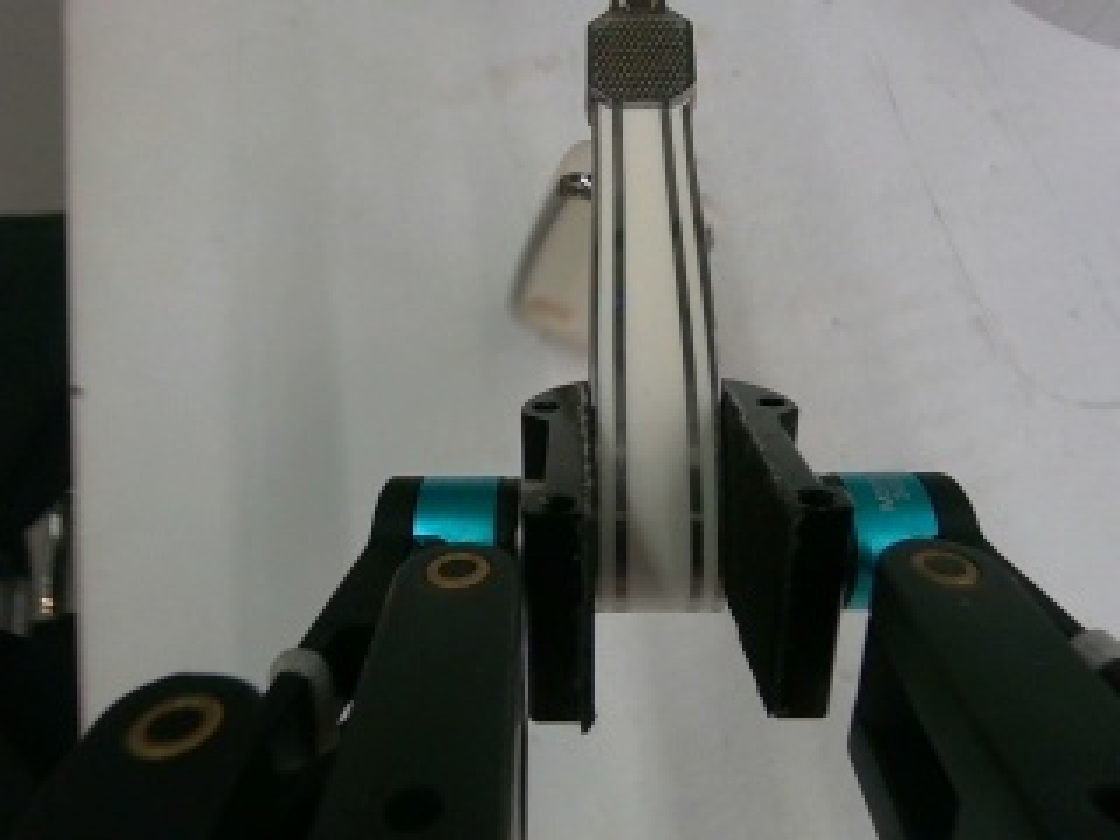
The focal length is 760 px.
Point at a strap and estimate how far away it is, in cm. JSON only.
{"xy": [645, 348], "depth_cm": 8.8}
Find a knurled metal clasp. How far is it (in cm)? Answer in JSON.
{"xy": [638, 57], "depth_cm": 10.4}
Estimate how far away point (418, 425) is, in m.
0.214
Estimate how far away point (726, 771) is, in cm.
18.6
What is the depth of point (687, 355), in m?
0.088
